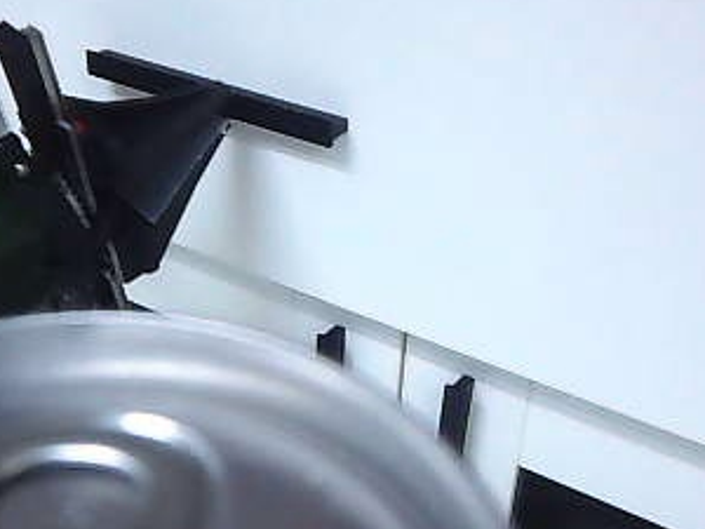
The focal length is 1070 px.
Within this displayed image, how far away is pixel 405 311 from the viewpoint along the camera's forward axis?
0.55 meters

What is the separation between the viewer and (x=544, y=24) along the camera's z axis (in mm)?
448

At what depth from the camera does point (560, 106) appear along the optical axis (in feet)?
1.50

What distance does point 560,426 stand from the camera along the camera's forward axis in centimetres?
52.7

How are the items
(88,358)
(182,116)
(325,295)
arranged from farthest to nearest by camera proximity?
(325,295), (182,116), (88,358)

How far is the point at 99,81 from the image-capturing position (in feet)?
1.99

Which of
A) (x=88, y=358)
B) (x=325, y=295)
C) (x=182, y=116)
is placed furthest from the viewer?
(x=325, y=295)

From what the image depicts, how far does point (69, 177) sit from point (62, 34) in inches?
7.70

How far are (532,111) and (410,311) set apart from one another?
0.13 metres

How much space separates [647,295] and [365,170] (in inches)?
5.70

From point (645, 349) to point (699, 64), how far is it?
0.13m

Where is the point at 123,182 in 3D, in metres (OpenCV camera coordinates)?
(-0.101, -0.036, 0.468)

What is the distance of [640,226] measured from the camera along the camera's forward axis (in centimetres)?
46.0

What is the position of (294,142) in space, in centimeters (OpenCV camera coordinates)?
(-2.9, -6.1, 54.6)

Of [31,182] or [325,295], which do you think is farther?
[325,295]

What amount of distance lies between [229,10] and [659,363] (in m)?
0.26

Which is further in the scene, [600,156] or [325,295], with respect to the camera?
[325,295]

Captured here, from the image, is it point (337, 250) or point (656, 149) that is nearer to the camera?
point (656, 149)

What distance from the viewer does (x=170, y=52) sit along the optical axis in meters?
0.57

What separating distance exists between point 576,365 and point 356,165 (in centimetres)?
14.2

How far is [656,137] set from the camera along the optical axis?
0.44 metres

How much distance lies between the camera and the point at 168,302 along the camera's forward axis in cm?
65.7

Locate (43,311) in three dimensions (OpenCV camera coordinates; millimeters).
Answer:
(-130, 19, 441)
